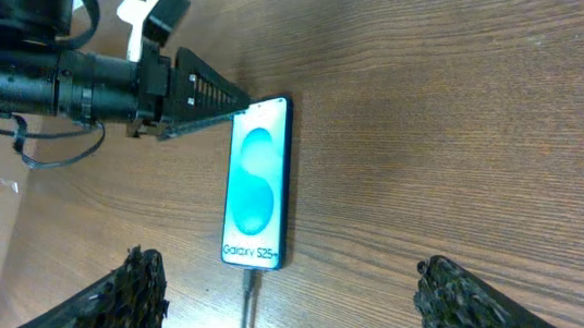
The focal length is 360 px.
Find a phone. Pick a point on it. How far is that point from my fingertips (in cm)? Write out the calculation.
Where the fingertips would meet: pixel (296, 270), depth ≈ 9.5 cm
Phone: pixel (253, 244), depth ≈ 31.8 cm
Ahead = object depth − fingertip depth = 31.8 − 9.5 = 22.3 cm
Right of the fingertips ≈ -4.0 cm
Down from the fingertips ≈ 5.9 cm
Total distance = √(ahead² + right² + down²) = √(22.3² + (-4.0)² + 5.9²) = 23.4 cm
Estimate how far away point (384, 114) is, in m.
0.28
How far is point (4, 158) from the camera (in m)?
0.74
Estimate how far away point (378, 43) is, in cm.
29.9
